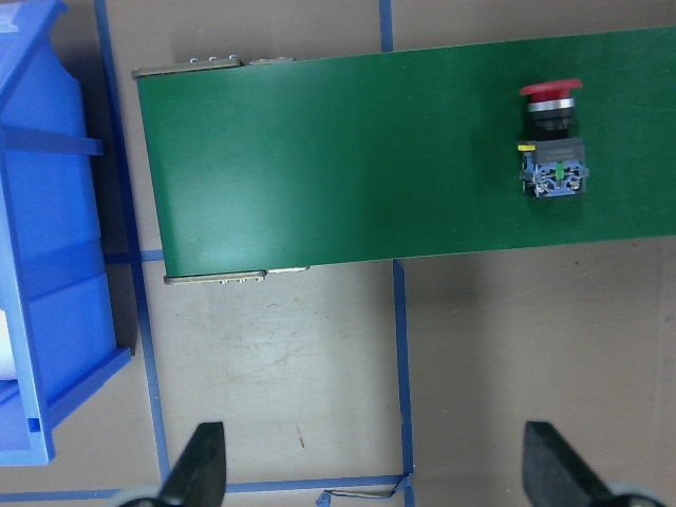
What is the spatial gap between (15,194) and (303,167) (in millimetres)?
194

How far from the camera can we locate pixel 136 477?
1.596ft

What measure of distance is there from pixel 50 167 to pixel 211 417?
0.27 m

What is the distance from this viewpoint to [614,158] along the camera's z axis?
0.36 metres

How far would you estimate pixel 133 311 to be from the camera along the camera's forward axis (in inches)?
18.01

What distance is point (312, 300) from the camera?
45.3cm

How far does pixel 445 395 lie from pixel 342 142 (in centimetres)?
26.0

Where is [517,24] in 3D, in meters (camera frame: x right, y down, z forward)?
(0.148, -0.193, 0.410)

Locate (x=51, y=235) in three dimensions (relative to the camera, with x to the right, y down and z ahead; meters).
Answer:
(-0.216, -0.015, 0.365)

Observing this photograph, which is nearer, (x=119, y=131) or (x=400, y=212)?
(x=400, y=212)

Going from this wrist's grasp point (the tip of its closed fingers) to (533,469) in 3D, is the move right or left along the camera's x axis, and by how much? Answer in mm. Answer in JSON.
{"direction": "right", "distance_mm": 42}

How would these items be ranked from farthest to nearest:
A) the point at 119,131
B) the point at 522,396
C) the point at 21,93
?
the point at 522,396, the point at 119,131, the point at 21,93

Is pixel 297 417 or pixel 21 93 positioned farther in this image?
pixel 297 417

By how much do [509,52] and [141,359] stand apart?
41.1 centimetres

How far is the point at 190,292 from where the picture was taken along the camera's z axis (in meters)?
0.45

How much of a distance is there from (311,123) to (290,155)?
1.10 inches

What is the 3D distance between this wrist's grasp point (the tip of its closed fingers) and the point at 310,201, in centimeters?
23.3

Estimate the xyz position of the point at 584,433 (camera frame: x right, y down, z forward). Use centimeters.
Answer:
(23.4, 17.1, 47.0)

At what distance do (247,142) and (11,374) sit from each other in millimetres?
305

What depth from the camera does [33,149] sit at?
1.099 feet

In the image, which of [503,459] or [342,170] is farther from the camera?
[503,459]

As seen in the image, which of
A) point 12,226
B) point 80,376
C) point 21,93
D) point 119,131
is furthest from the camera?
point 119,131

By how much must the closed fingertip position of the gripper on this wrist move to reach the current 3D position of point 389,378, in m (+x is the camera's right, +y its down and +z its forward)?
(0.034, 0.059, 0.304)

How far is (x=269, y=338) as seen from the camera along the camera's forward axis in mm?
460

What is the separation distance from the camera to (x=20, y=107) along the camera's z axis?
0.33 m

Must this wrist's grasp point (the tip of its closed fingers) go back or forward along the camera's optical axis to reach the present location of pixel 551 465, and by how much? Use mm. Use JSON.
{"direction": "back", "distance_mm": 35}

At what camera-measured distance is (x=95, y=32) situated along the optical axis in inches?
16.41
